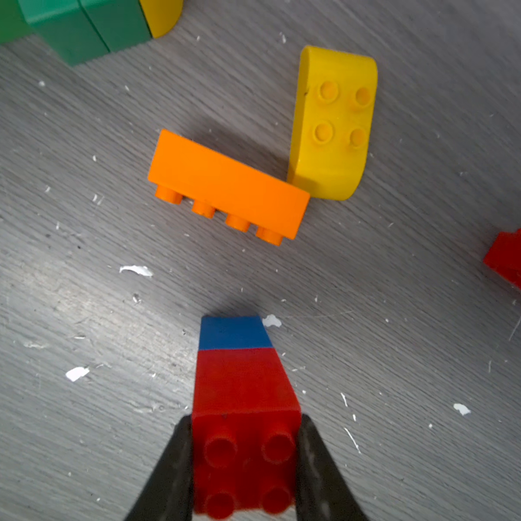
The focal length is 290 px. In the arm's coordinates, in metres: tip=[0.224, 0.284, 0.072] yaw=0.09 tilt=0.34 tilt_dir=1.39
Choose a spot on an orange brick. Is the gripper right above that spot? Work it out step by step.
Orange brick: at (192, 172)
Where the gripper would land: (250, 429)
Gap right in the image ≈ -0.020 m
Gap up in the image ≈ 0.079 m
Image right, in the arm's axes = (cos(yaw), sin(yaw)) = (cos(0.09), sin(0.09)) = (0.996, 0.090)
Image up, in the arm's axes = (-sin(yaw), cos(yaw)) = (-0.090, 0.996)
Move = gap right × image right + gap up × image up = -0.020 × (0.996, 0.090) + 0.079 × (-0.090, 0.996) = (-0.027, 0.077) m
Target = tip + move = (0.224, 0.284) + (-0.027, 0.077) = (0.197, 0.361) m
Length of the move = √((-0.027)² + 0.077²) = 0.082 m
Lined up (within 0.02 m)? 0.082 ≥ 0.02, so no
